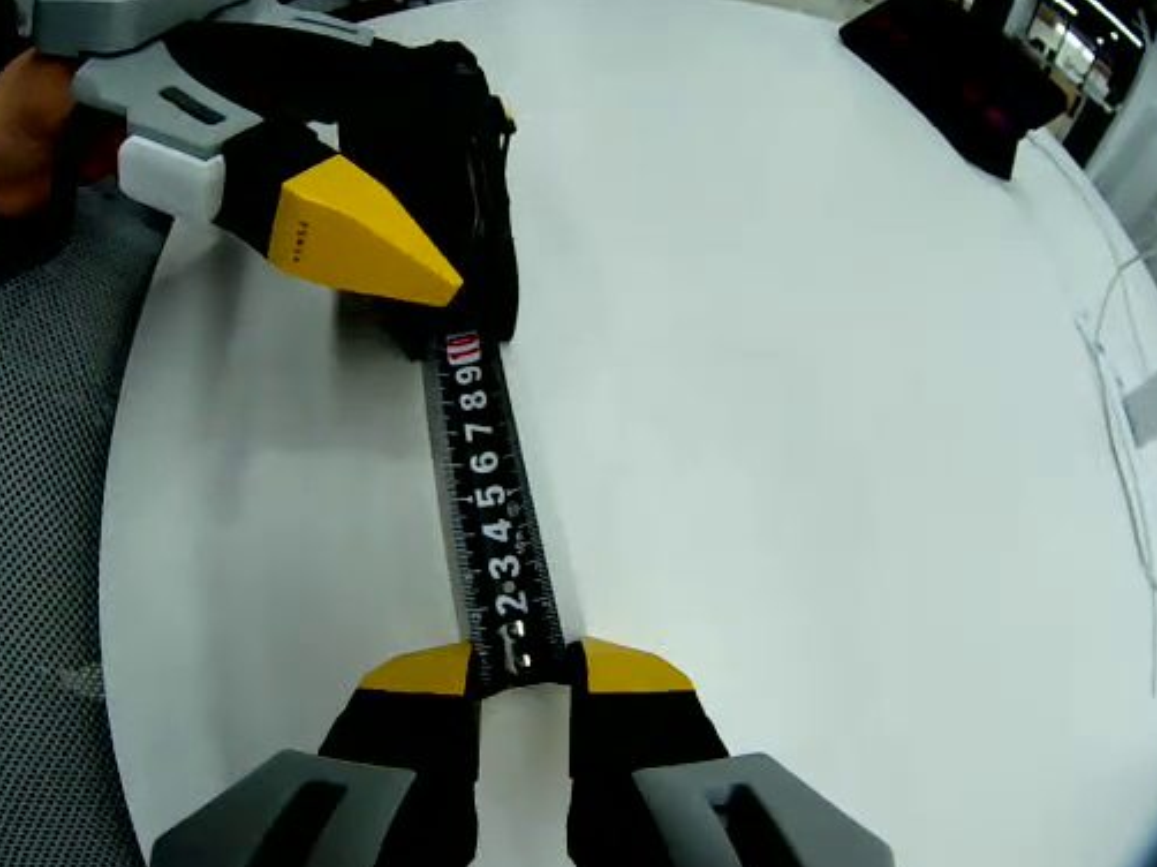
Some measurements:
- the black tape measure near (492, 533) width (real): 0.02 m
